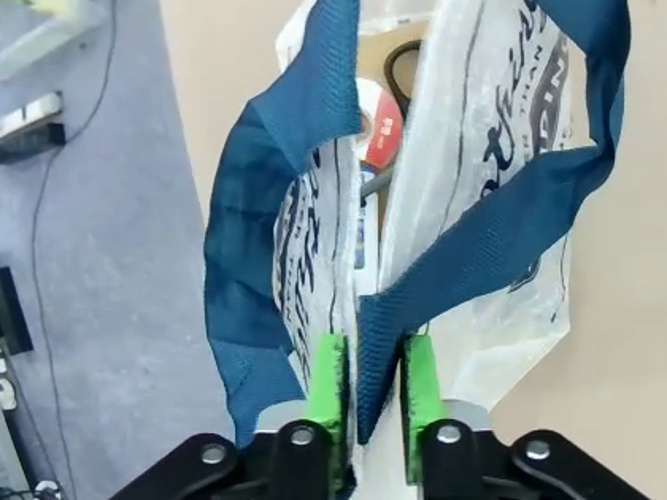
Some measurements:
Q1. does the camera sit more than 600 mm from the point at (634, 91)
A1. no

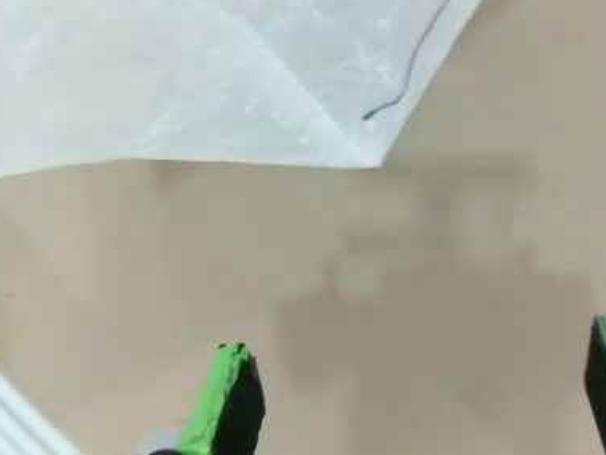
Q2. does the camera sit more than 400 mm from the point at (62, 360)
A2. no

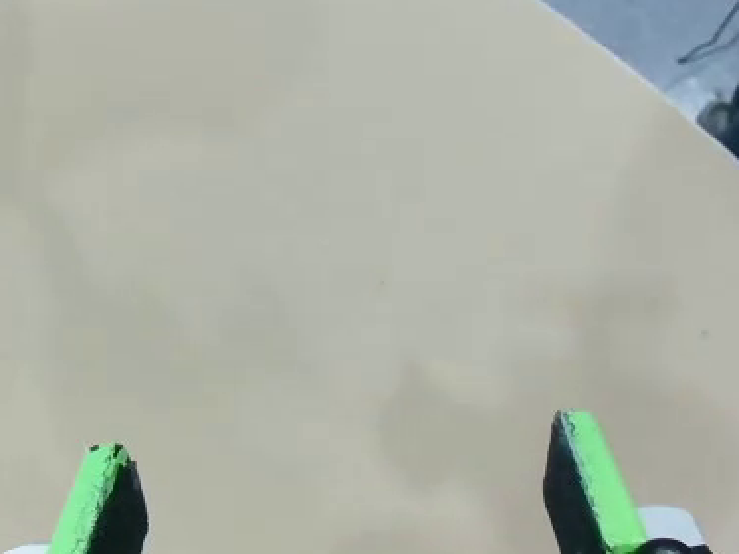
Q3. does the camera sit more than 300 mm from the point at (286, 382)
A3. yes

